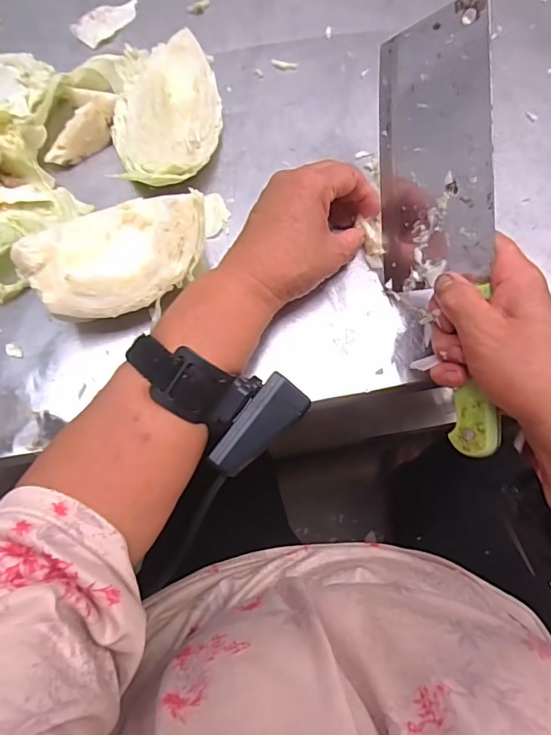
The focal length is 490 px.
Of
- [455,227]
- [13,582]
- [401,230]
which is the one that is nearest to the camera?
[13,582]

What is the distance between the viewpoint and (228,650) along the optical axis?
0.934 feet

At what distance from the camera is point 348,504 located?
1.071 meters

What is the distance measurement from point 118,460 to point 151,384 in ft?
0.151

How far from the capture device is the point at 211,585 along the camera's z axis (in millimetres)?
469

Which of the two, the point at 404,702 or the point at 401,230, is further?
the point at 401,230

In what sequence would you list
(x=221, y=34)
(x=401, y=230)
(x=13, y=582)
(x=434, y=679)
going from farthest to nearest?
(x=221, y=34) → (x=401, y=230) → (x=434, y=679) → (x=13, y=582)

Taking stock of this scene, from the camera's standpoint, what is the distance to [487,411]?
310 mm

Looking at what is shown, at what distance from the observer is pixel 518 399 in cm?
27.8

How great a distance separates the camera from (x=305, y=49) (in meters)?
0.483

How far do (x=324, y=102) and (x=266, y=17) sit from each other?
0.427ft

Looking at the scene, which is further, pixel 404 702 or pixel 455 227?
pixel 455 227

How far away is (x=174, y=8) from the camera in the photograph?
0.499 m

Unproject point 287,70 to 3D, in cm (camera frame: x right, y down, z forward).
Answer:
(1.2, -28.6, 47.2)

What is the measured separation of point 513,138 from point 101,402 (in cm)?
41.8

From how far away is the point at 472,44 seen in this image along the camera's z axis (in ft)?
1.001

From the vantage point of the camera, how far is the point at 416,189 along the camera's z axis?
345mm

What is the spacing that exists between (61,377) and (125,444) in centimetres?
10.5

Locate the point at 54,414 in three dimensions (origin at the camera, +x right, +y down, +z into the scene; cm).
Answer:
(-15.0, 3.2, 33.2)

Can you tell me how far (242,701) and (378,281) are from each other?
287 mm

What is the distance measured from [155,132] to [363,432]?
0.694m

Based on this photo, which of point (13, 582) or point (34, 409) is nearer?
point (13, 582)

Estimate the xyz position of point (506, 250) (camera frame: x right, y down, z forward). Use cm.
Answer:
(14.2, -7.2, 30.1)
